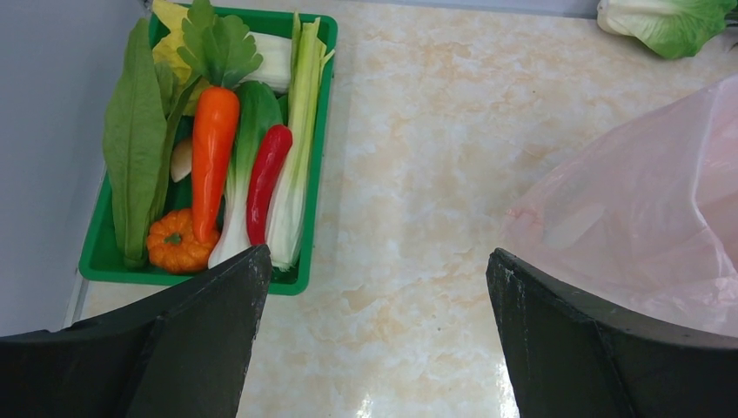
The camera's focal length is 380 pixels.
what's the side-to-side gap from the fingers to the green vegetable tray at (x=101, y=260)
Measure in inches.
Looks like 12.0 in left.
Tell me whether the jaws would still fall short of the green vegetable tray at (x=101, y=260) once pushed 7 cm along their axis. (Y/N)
Y
